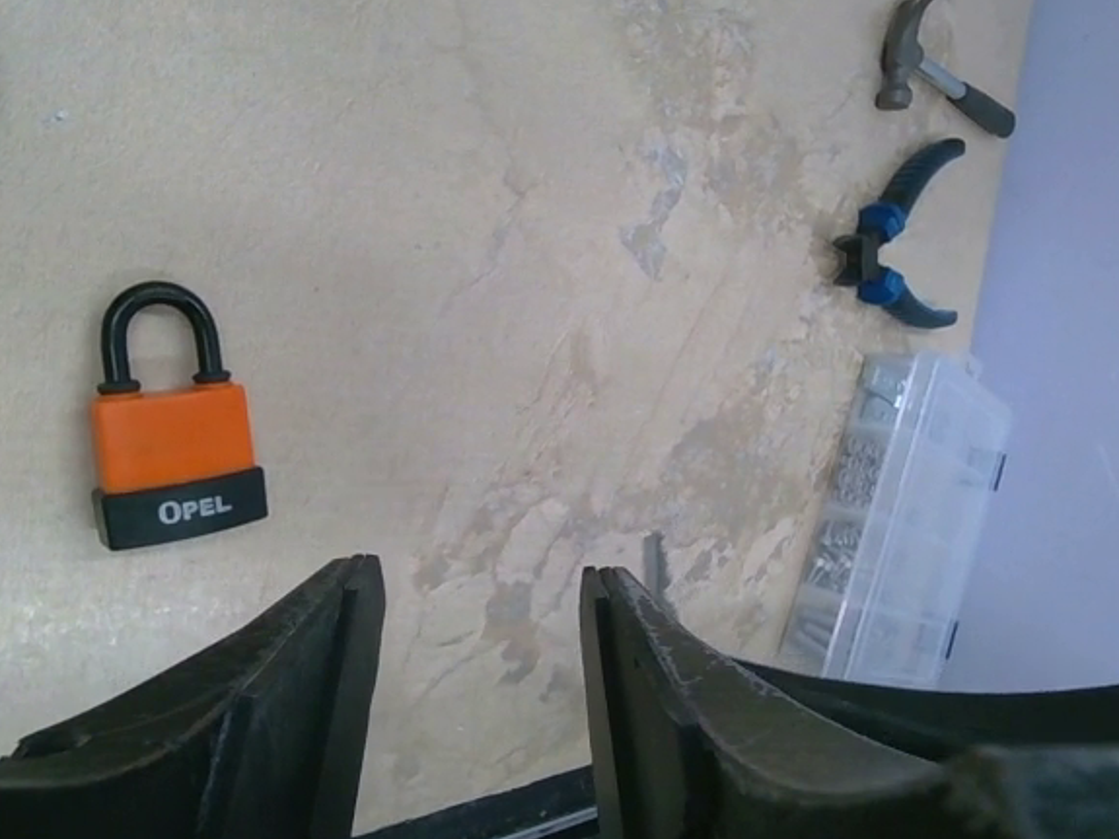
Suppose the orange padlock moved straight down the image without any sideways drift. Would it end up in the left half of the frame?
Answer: yes
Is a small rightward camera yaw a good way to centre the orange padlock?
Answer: no
